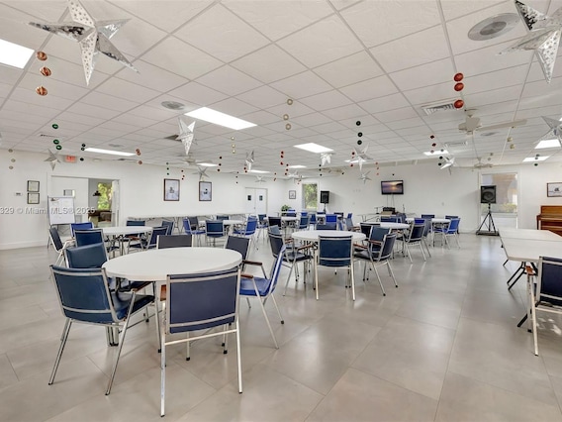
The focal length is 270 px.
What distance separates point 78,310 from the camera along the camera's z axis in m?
1.91

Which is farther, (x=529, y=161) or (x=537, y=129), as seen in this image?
(x=529, y=161)

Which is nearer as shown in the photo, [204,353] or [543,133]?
[204,353]

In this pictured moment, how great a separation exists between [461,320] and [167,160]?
31.7 ft

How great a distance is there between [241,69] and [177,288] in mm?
2507

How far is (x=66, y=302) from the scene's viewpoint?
6.36ft

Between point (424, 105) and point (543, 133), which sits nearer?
point (424, 105)

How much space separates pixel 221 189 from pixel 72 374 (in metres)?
11.9

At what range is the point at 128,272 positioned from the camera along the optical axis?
1974mm

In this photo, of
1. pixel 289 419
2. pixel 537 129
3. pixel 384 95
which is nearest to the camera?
pixel 289 419

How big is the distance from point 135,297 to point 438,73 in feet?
12.9

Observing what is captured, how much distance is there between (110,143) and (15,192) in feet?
12.5

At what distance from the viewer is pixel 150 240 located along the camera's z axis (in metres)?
5.15

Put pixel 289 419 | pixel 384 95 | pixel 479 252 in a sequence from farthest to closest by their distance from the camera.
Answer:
pixel 479 252 → pixel 384 95 → pixel 289 419

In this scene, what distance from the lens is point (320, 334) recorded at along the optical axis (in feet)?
8.72

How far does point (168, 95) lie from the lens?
150 inches

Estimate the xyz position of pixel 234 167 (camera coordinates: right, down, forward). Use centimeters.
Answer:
(-199, -186, 1156)

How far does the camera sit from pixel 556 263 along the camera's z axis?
7.12ft

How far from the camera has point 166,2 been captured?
2.03 meters

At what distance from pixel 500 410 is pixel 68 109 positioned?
20.8 feet

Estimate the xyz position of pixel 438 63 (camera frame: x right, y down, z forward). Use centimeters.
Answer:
(172, -160, 288)

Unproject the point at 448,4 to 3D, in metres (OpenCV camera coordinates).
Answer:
(1.28, -1.57, 2.02)

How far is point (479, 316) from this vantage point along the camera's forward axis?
3031 millimetres
